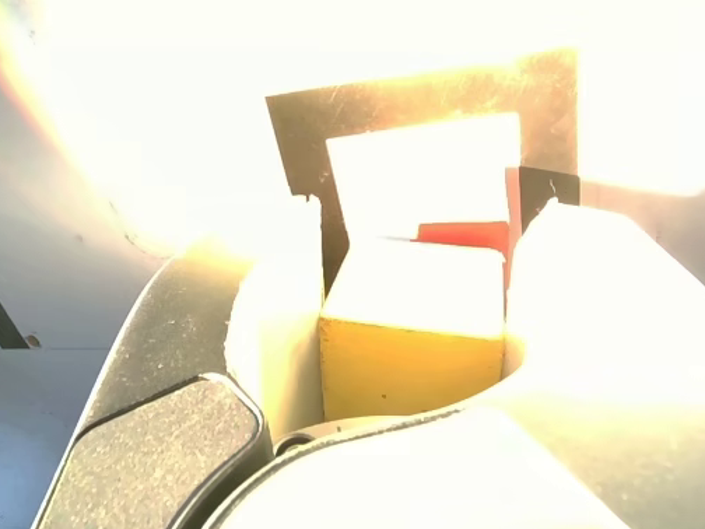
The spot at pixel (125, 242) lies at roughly 227 millimeters from the camera.
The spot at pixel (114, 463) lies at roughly 65 millimeters from the camera.
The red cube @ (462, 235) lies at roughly 195 millimeters from the camera.
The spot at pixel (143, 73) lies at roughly 184 millimeters from the camera.
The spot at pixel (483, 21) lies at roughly 157 millimeters from the camera.
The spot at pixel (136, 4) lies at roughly 171 millimeters from the camera.
